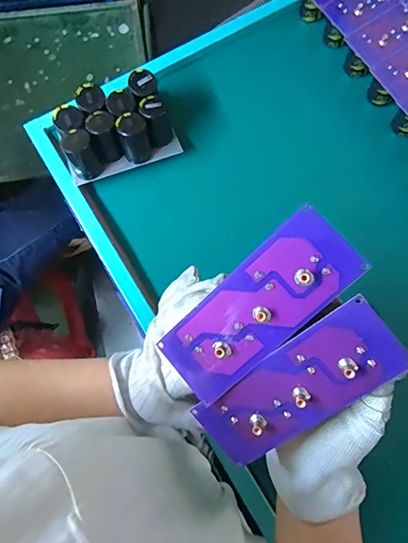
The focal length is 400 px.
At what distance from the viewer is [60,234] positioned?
2.830 ft

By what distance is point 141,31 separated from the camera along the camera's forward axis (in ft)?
3.88

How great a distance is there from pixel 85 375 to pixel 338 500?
0.723 ft

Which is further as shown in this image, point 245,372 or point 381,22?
point 381,22

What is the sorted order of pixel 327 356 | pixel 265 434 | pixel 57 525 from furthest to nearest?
1. pixel 265 434
2. pixel 327 356
3. pixel 57 525

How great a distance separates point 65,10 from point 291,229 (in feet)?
4.27

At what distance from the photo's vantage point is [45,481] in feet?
0.70

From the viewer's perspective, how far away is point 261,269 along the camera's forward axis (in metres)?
0.25

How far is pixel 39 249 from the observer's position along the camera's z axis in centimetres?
85.2

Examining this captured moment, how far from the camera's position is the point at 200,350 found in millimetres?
269

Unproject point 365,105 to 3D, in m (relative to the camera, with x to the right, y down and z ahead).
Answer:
(0.221, -0.228, 0.538)

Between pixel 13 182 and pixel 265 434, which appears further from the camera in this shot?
pixel 13 182

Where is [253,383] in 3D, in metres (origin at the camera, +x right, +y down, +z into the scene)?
(0.032, 0.072, 0.263)

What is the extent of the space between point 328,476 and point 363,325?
0.409ft

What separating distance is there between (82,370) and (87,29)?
1148 millimetres

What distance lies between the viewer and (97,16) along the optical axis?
1163 mm

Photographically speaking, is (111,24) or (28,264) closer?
(28,264)

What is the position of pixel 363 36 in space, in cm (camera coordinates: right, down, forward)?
(20.4, -30.0, 49.8)

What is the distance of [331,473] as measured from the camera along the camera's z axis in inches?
11.31

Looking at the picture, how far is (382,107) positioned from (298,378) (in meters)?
0.44

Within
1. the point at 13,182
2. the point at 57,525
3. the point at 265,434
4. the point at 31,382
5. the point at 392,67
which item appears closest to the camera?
the point at 57,525

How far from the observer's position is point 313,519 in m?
0.29

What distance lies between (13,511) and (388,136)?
1.811 feet
